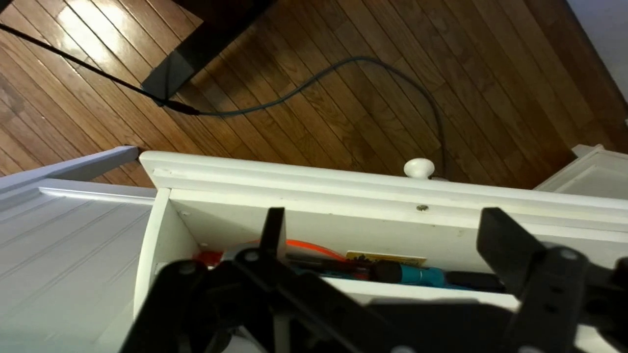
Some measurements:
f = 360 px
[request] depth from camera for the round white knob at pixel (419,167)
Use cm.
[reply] Close to 33.0 cm.
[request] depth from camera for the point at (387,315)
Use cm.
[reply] Close to 9.0 cm.
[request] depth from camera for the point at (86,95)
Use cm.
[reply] Close to 110.1 cm.
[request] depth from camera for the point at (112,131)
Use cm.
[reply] Close to 112.9 cm.
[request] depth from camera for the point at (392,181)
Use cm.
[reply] Close to 30.6 cm.
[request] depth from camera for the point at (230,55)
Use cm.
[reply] Close to 109.6 cm.
